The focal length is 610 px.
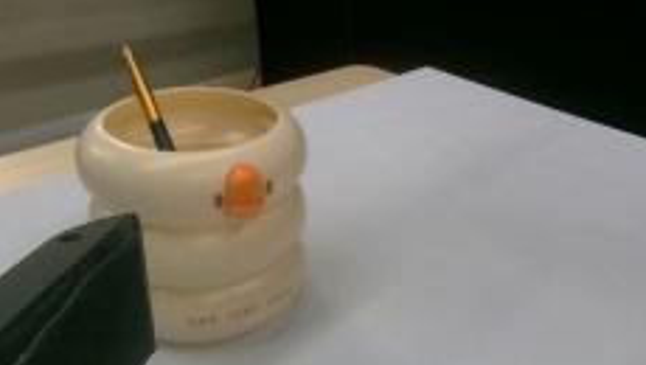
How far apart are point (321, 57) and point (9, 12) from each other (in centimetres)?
72.4

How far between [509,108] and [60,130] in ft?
4.42

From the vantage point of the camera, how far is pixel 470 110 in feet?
1.88

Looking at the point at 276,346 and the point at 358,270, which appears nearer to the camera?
the point at 276,346

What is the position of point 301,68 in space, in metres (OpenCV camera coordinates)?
(-0.050, -0.287, 1.559)

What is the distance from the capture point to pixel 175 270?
0.874ft

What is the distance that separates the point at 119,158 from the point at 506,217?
256mm

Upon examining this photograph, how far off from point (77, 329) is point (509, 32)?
118.8 centimetres

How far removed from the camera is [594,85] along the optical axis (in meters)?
1.03

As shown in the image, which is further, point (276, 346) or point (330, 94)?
point (330, 94)

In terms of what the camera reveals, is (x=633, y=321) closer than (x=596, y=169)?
Yes

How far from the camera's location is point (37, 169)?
0.49m

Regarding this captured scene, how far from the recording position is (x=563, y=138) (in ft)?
1.71

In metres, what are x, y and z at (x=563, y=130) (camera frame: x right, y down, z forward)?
(0.218, -0.047, 0.537)

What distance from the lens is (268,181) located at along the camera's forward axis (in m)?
0.26

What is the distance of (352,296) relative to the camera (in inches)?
12.86

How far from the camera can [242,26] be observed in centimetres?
192.1

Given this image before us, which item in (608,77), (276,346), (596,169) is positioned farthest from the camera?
(608,77)

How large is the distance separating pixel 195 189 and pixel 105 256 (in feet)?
0.55

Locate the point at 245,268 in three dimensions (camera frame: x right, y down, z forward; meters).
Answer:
(-0.034, 0.038, 0.274)

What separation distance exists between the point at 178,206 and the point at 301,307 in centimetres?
10.0

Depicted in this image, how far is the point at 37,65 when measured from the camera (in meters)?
1.53

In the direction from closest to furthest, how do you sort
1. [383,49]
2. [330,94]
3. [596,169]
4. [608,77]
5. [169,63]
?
[596,169], [330,94], [608,77], [383,49], [169,63]
